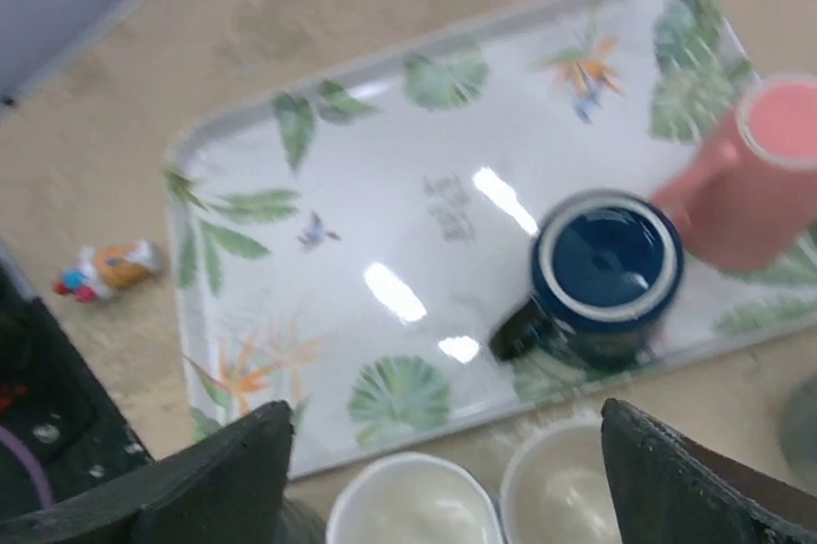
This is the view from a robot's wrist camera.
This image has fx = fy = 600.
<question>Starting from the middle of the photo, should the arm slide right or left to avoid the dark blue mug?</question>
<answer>left</answer>
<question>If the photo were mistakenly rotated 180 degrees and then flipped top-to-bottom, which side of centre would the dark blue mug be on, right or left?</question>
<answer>left</answer>
